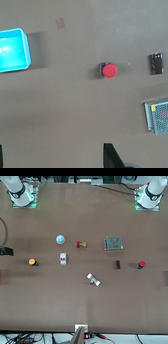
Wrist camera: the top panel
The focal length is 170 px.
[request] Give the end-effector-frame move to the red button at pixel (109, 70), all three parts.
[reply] right by 130 mm, up by 70 mm and forward by 299 mm
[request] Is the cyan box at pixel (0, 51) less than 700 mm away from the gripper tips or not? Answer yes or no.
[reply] yes
